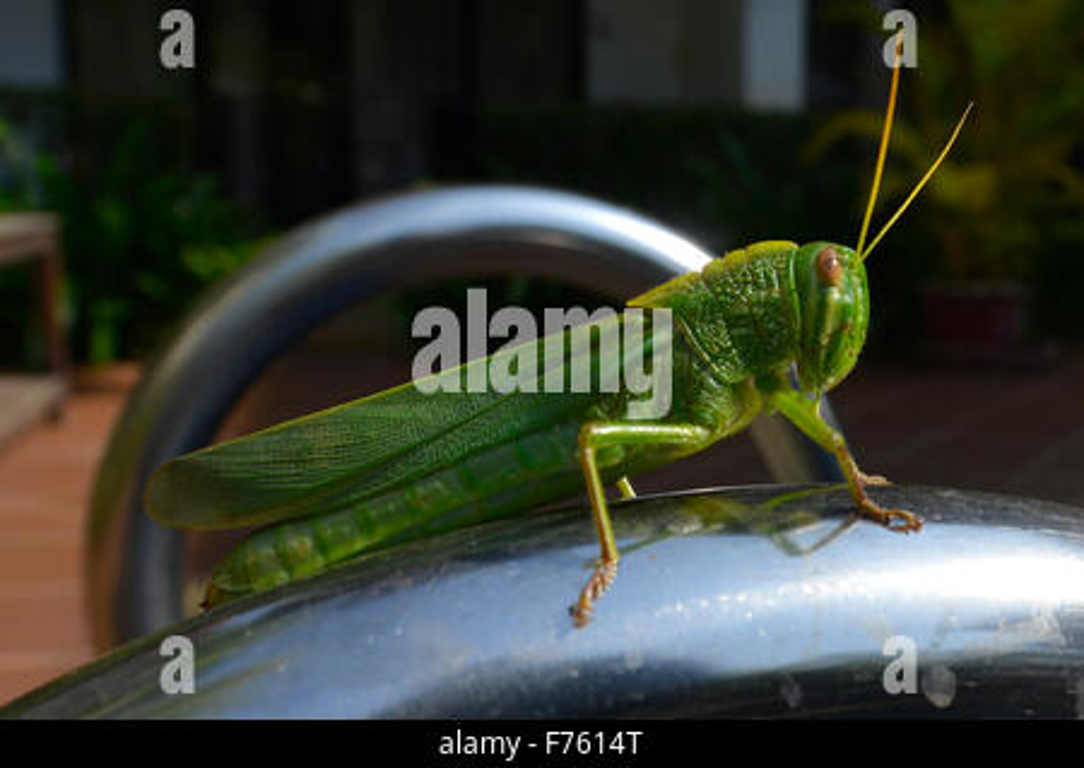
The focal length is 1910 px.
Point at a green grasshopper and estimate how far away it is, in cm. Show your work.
Position in the image: (543, 436)
Edges: (167, 523), (962, 126)
Span in pixels = sqrt((962 - 167)^2 + (523 - 126)^2) = 889 px
Real span: about 8.0 cm
Distance = focal length * real span / span in pixels = 1910 * 8.0 / 889 = 17.2 cm
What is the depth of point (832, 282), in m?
0.175
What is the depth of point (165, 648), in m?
0.130
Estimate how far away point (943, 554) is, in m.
0.139
